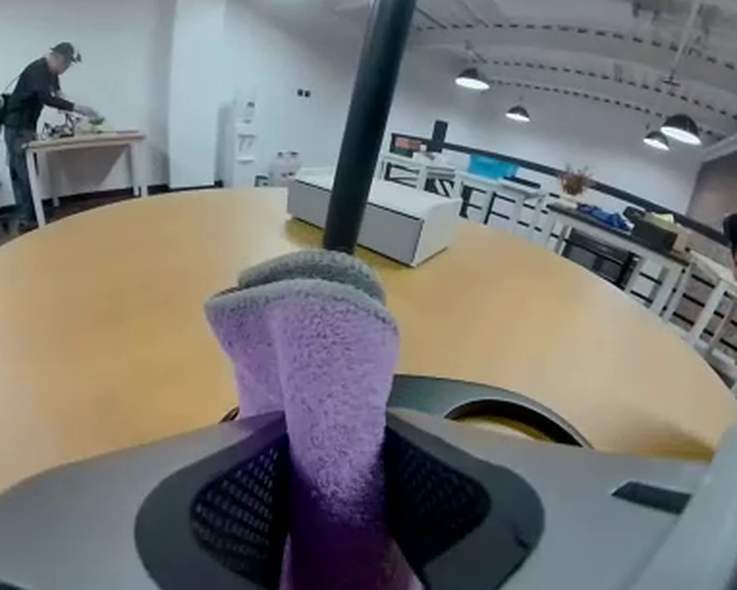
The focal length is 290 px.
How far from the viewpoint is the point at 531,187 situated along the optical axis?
1.864 m

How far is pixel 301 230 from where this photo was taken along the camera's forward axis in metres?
0.450

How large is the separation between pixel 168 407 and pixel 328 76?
14.651ft

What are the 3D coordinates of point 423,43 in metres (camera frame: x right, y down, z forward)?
(0.992, -4.002, 3.675)

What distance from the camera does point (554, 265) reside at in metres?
0.533

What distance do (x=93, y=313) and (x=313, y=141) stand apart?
4.195 m

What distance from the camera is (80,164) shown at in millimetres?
1896

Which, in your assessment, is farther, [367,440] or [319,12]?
[319,12]

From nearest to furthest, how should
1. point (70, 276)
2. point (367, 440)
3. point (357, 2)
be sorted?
point (367, 440)
point (70, 276)
point (357, 2)

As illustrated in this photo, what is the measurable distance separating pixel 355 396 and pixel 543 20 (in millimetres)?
4600

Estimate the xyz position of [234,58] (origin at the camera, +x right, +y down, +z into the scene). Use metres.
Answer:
(-1.449, -2.606, 2.391)

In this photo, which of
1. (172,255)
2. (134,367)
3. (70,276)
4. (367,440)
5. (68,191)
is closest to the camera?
(367,440)

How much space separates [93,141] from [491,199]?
137.88 inches

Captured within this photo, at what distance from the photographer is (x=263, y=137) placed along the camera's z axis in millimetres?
3161

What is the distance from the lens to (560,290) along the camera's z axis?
42.4cm

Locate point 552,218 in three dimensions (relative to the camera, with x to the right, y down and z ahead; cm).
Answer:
(100.4, -38.7, 142.3)

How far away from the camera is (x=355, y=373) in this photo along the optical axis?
0.083 metres

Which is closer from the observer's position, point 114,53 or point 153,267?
point 153,267

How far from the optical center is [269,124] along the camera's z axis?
122.93 inches

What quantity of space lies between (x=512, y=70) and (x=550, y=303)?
6.204 m

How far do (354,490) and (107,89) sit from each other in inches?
139.12

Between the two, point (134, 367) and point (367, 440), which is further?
point (134, 367)

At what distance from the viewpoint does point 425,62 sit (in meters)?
4.074
